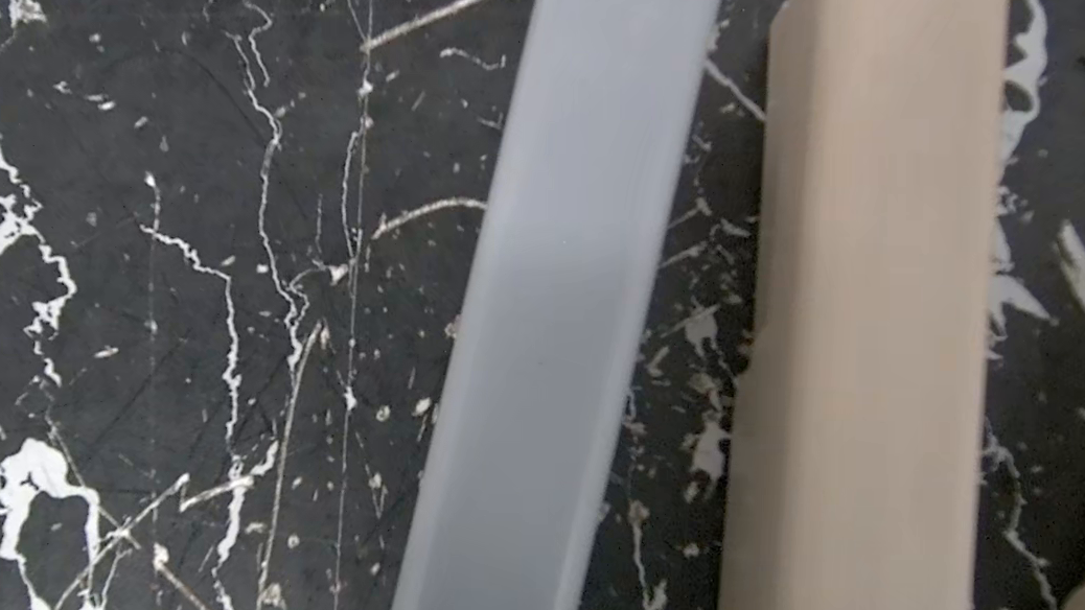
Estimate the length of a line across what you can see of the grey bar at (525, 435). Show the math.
Physical span ≈ 2.6 cm
Edge pixels: (438, 415), (612, 456)
Span in the image = √((612 − 438)² + (456 − 415)²) = 179 px
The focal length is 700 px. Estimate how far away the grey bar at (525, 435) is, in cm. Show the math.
Depth = focal length × physical span / span in the image = 700 × 2.6 / 179 = 10.2 cm
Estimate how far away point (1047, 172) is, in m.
0.134
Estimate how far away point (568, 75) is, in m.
0.104
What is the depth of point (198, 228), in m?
0.142
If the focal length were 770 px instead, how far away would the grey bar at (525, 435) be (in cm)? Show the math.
Depth = focal length × physical span / span in the image = 770 × 2.6 / 179 = 11.2 cm
